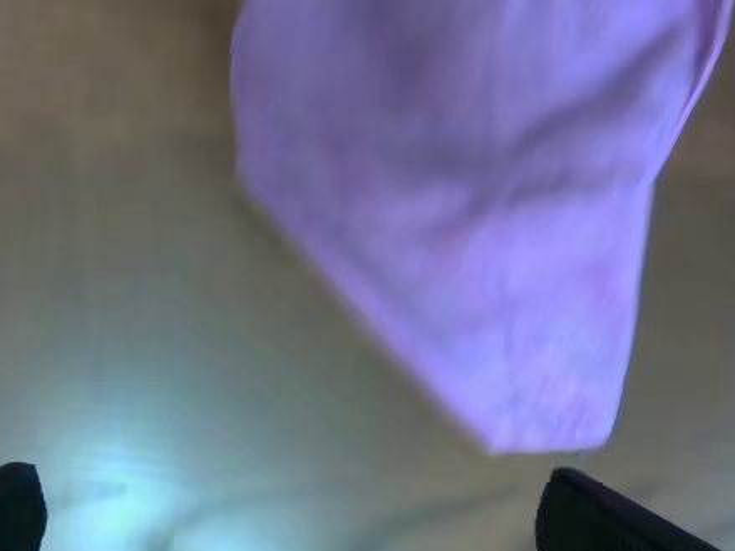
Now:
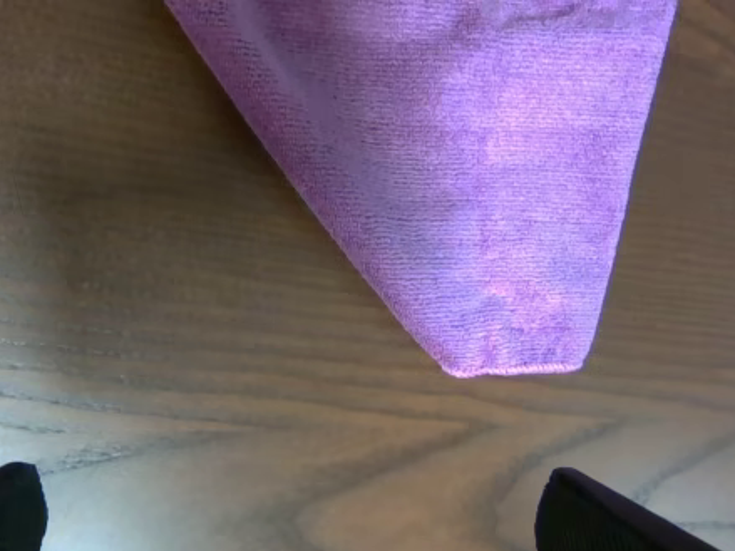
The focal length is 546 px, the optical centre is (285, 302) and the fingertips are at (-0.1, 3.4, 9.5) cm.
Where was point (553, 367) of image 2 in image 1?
[577, 443]
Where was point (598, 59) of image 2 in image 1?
[593, 209]
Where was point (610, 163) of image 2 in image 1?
[615, 280]
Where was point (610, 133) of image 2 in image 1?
[612, 259]
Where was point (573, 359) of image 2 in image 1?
[595, 435]
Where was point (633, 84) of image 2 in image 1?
[626, 223]
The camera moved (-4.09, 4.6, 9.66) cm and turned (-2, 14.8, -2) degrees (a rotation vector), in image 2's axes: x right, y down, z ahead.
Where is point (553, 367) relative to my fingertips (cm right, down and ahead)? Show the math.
Same point in image 1: (577, 443)
Lens distortion: small
Without the rotation = (577, 443) rotated by (2, -14.8, 2) degrees = (409, 418)
Parallax in x = 409 − 553 = -144 px
Pixels from centre = 409 − 285 = 124 px
Depth = (focal length × move right − pixels from centre × move ahead) ÷ parallax = (546 × (-4.09) − 124 × 9.66) ÷ (-144) = (-2233.14 − 1197.84) ÷ (-144) = -3430.98 ÷ (-144) = 23.8 cm
Right of the camera = (x − centre x) × depth ÷ focal length = (553 − 285) × 23.8 ÷ 546 = 11.7 cm
Down from the camera = (y − centre y) × depth ÷ focal length = (367 − 302) × 23.8 ÷ 546 = 2.8 cm
Offset = (right, down, depth) − fingertips = (11.7, 2.8, 23.8) − (-0.1, 3.4, 9.5) = (11.8, -0.6, 14.3) cm
Is that point where the fingertips would close? no
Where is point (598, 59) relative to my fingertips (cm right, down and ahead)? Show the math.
Same point in image 1: (593, 209)
Lens distortion: small
Without the rotation = (593, 209) rotated by (2, -14.8, 2) degrees = (432, 207)
Parallax in x = 432 − 598 = -166 px
Pixels from centre = 432 − 285 = 147 px
Depth = (focal length × move right − pixels from centre × move ahead) ÷ parallax = (546 × (-4.09) − 147 × 9.66) ÷ (-166) = (-2233.14 − 1420.02) ÷ (-166) = -3653.16 ÷ (-166) = 22.0 cm
Right of the camera ≈ 12.8 cm
Down from the camera ≈ -9.9 cm
Offset = (right, down, depth) − fingertips = (12.8, -9.9, 22.0) − (-0.1, 3.4, 9.5) = (12.9, -13.3, 12.5) cm
Is that point where the fingertips would close? no
